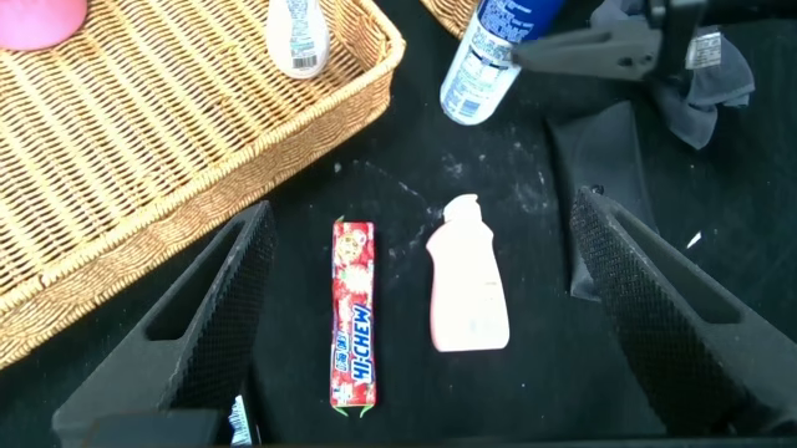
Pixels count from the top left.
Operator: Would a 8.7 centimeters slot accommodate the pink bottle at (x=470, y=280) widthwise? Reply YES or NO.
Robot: YES
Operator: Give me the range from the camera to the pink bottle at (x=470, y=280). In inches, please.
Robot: around 11.2 inches
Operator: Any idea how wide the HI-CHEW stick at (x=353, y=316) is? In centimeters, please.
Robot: around 2.7 centimeters
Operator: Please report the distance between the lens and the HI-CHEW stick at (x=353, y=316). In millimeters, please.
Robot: around 275 millimeters
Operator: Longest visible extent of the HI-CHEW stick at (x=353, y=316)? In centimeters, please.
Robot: around 12.6 centimeters
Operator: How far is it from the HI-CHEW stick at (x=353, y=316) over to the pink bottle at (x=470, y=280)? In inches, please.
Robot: around 3.4 inches
